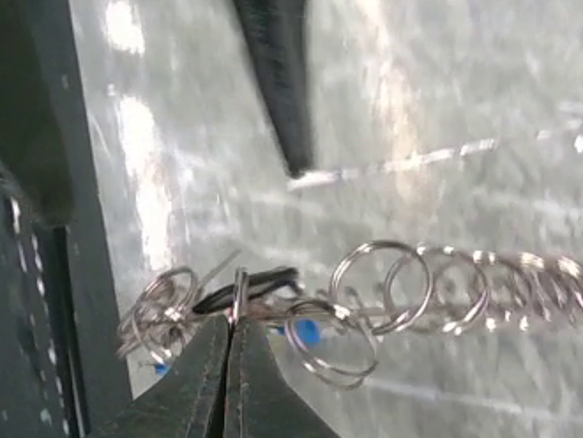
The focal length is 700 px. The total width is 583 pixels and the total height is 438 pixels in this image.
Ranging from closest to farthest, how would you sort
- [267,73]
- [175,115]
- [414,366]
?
[267,73]
[414,366]
[175,115]

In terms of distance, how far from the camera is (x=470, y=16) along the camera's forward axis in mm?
378

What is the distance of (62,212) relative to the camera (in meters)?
0.138

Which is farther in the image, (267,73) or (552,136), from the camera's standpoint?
(552,136)

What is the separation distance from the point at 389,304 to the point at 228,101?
0.455ft

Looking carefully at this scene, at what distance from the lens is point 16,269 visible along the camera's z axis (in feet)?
1.227

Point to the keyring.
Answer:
(472, 294)

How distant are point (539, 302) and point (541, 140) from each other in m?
0.084

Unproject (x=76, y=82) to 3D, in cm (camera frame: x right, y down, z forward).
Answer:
(-12.1, -7.7, 38.9)

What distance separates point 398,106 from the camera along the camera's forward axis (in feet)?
1.228

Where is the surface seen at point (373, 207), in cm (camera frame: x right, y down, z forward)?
(4.3, -0.6, 36.8)

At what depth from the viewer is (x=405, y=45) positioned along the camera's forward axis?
1.241 ft

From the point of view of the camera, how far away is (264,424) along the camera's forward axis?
87 millimetres

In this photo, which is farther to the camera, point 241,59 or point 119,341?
point 241,59

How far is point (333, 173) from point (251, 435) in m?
0.294

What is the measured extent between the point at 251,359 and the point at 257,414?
2.4 cm

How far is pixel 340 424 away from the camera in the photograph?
1.166 feet

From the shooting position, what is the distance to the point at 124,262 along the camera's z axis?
372 mm
